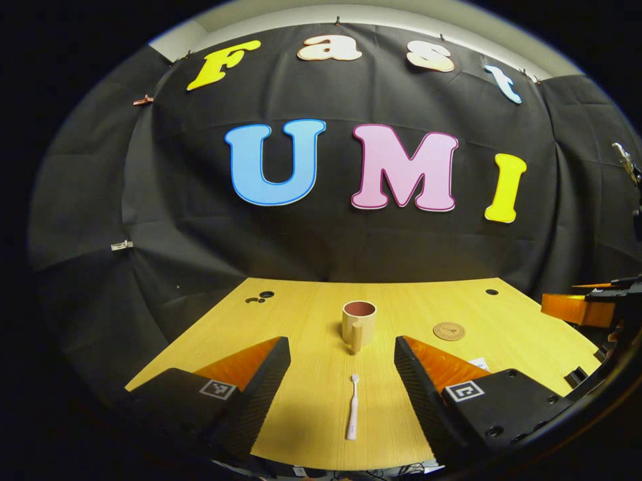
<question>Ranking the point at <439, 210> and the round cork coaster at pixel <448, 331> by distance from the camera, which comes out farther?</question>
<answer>The point at <439, 210>.</answer>
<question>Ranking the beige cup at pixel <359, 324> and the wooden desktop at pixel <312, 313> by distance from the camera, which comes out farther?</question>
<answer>The wooden desktop.</answer>
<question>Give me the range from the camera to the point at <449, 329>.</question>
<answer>About 43.9 cm.</answer>
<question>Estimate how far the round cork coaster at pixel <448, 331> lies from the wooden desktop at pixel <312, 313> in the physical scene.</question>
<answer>About 37.6 cm.</answer>
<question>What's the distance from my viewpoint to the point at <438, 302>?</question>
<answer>About 58.6 cm.</answer>
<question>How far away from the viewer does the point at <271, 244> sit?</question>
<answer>About 73.1 cm.</answer>
